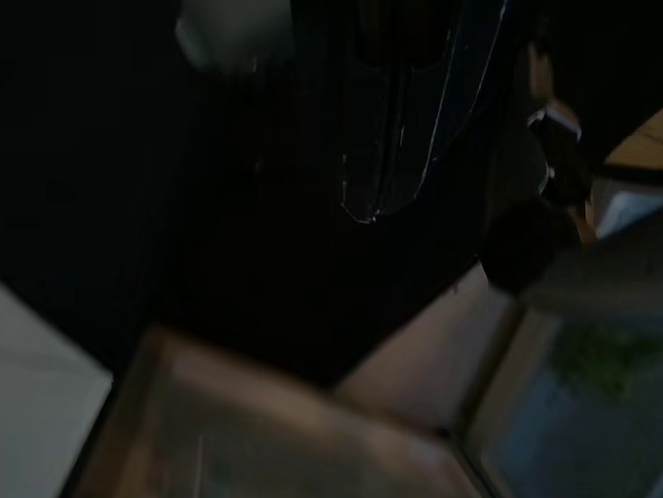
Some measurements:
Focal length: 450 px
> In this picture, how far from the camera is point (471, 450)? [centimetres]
71.7
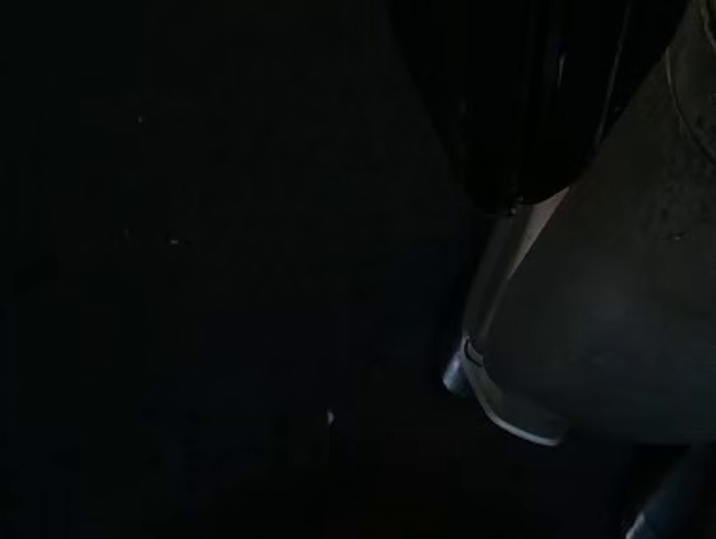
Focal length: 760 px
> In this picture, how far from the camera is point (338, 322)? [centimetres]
54.0
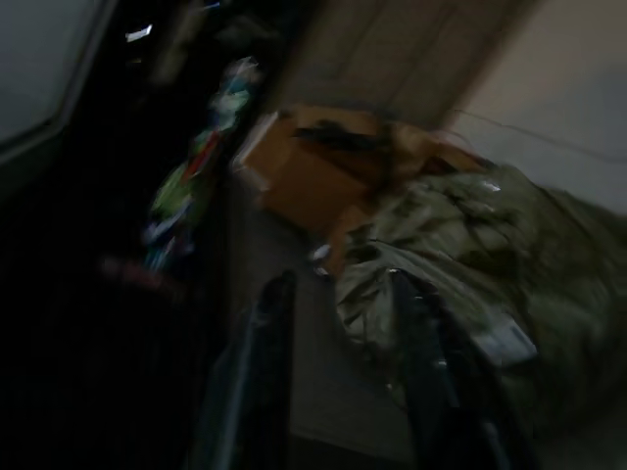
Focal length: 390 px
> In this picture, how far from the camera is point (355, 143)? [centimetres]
103.7
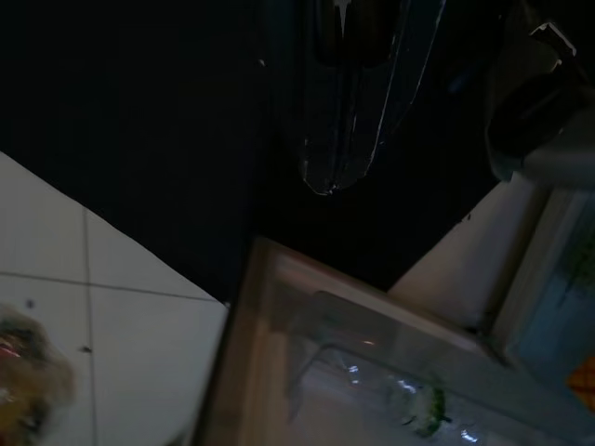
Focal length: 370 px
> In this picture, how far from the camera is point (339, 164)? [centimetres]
9.0
